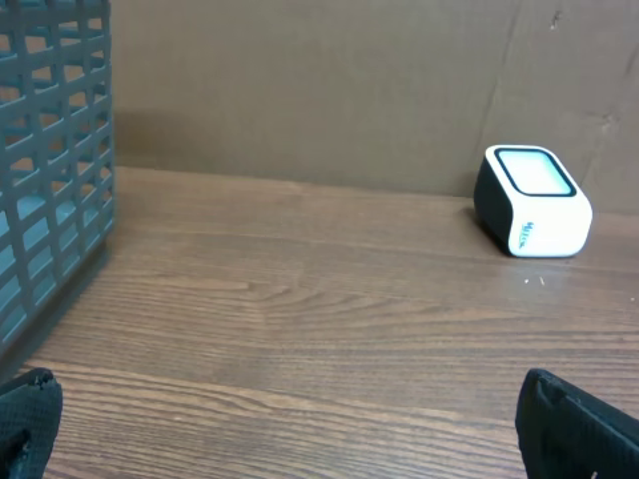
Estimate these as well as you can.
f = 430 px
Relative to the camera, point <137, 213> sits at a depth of 51 cm.
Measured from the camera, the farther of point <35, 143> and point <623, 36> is point <623, 36>.
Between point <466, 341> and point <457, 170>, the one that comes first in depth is point <466, 341>.
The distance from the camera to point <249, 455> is 26 cm.
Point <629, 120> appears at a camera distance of 57 cm.
